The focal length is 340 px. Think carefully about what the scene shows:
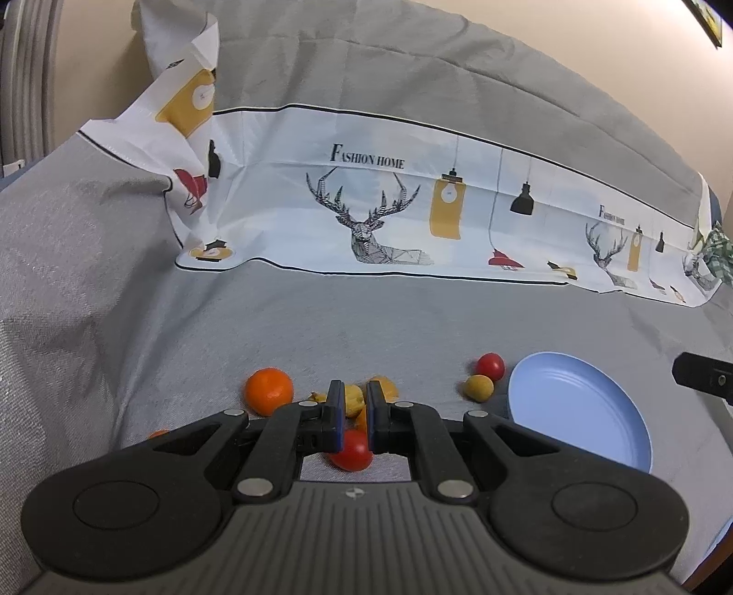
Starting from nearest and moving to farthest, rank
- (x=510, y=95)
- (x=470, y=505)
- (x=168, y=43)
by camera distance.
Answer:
(x=470, y=505), (x=168, y=43), (x=510, y=95)

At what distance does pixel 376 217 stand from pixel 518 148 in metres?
0.32

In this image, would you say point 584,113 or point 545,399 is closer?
point 545,399

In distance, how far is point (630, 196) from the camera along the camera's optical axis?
0.65m

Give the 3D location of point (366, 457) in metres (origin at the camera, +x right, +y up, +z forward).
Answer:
(0.006, -0.108, 0.229)

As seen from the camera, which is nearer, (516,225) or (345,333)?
(345,333)

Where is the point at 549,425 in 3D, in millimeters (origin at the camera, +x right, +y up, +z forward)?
(195, -121, 293)

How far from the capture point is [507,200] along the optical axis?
600 millimetres

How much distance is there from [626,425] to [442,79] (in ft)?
1.93

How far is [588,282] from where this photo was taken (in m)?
0.59

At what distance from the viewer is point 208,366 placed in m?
0.28

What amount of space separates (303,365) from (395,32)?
537 mm

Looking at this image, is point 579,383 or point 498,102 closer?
point 579,383

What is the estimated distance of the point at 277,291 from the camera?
386 mm

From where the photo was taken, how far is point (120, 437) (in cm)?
20.2

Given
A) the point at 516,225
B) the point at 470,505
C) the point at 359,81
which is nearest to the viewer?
the point at 470,505

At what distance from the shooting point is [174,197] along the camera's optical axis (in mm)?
324

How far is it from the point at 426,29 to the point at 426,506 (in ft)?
2.14

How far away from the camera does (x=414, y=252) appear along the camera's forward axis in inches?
21.25

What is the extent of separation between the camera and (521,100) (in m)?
0.51

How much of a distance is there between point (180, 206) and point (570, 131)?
2.423 ft

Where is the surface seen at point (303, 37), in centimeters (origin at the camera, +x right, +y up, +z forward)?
(-8.7, 42.4, 40.8)

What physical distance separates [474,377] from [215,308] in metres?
0.28
